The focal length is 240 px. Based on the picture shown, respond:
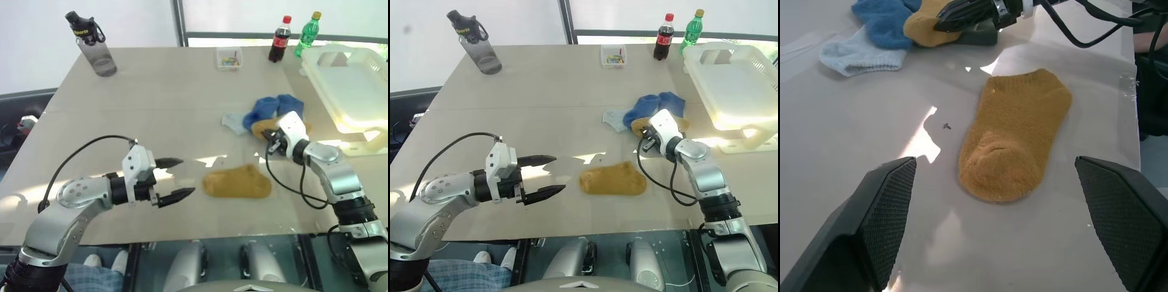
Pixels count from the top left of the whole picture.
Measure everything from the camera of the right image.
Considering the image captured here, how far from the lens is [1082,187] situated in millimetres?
99

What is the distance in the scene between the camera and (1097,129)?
24.9 cm

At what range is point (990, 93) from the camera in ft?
0.844

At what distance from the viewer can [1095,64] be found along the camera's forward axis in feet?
1.110

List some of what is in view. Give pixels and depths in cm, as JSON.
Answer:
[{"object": "loose yellow sock", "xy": [1013, 140], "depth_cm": 21.1}]

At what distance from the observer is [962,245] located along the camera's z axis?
0.516 feet

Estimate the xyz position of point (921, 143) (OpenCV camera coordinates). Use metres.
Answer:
(-0.047, -0.005, 0.215)

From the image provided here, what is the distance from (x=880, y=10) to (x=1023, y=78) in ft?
0.761

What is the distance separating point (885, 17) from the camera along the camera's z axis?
324 millimetres

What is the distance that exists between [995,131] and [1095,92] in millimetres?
157

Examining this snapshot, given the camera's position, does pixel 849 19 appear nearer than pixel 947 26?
No

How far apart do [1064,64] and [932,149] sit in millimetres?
232

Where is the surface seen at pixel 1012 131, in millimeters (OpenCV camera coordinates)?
(34, -17, 221)

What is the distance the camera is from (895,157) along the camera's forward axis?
202 millimetres

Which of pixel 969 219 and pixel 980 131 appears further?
pixel 980 131

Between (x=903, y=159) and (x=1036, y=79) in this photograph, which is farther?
(x=1036, y=79)

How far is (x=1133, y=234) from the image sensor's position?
0.220 ft

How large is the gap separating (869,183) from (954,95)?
20.4 centimetres
